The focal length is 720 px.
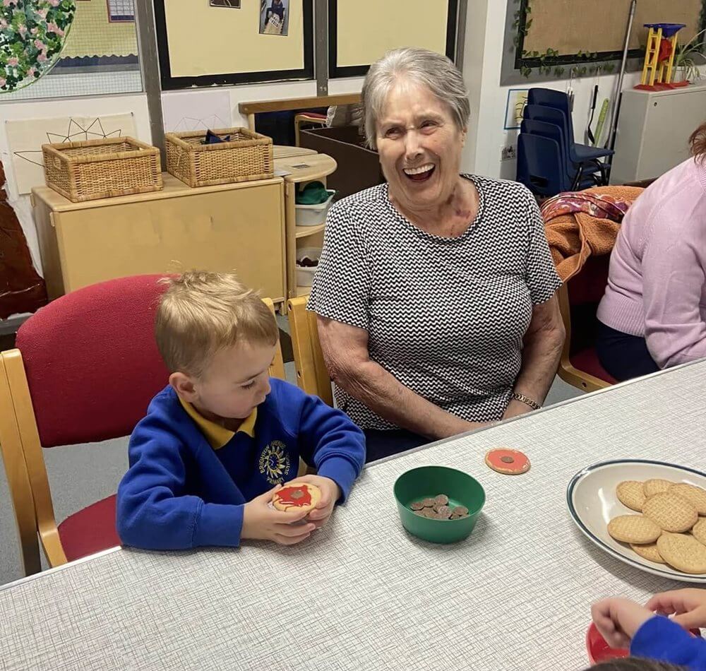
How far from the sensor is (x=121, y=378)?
132cm

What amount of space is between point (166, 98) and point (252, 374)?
2593 mm

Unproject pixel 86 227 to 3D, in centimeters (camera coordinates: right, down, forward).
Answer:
(-101, -41, 273)

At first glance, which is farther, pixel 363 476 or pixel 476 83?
pixel 476 83

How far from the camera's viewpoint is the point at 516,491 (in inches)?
40.2

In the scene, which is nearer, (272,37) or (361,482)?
(361,482)

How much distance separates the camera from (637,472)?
1042 mm

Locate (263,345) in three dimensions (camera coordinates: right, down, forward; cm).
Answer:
(-13, 1, 102)

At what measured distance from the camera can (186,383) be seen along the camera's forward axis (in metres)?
1.01

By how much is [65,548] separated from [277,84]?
2.77 m

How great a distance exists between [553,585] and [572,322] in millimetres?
1284

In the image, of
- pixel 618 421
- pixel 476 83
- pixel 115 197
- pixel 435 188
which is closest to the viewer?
pixel 618 421

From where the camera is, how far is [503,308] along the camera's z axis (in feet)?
4.73

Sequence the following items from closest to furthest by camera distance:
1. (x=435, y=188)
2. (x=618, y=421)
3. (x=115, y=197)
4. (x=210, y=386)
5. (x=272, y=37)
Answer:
(x=210, y=386)
(x=618, y=421)
(x=435, y=188)
(x=115, y=197)
(x=272, y=37)

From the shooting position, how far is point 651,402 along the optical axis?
1254 mm

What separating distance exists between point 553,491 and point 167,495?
53 centimetres

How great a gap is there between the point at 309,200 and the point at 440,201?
74.8 inches

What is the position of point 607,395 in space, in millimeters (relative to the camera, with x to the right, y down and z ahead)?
(449, 105, 1273)

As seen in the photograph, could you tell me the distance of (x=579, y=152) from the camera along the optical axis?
420 centimetres

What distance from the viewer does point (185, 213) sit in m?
2.93

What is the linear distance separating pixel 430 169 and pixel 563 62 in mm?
3470

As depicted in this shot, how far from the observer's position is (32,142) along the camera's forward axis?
300 centimetres

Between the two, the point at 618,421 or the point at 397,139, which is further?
the point at 397,139
